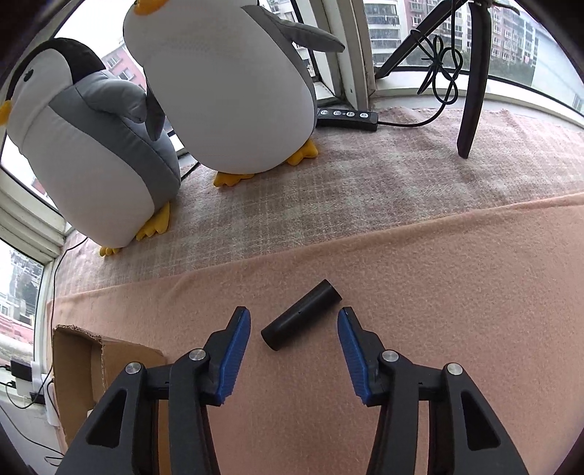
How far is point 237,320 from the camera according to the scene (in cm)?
10.3

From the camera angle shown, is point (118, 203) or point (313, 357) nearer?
point (313, 357)

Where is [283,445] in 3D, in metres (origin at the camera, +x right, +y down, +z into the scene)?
(-0.006, 0.124, 0.107)

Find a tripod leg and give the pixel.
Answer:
(475, 80)

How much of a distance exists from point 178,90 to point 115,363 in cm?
19.1

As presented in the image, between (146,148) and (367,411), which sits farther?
(146,148)

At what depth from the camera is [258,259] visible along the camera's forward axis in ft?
0.54

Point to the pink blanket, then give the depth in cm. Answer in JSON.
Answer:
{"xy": [456, 292], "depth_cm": 11.5}

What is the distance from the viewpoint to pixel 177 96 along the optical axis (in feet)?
0.39

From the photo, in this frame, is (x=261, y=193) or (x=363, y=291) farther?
(x=261, y=193)

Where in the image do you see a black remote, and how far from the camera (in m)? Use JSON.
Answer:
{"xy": [347, 117], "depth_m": 0.191}

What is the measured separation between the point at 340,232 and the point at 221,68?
14.2 cm

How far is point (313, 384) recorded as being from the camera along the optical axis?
120 mm

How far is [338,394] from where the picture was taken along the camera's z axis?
114 millimetres

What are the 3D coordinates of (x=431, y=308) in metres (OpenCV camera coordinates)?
(0.086, 0.034, 0.117)

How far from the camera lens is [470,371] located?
0.09 meters

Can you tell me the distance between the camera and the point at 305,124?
0.16 meters

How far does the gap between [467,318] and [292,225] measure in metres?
0.14

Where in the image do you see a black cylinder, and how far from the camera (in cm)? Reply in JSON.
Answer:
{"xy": [301, 314], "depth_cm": 12.6}

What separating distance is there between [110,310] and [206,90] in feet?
0.83

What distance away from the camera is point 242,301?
0.15 m
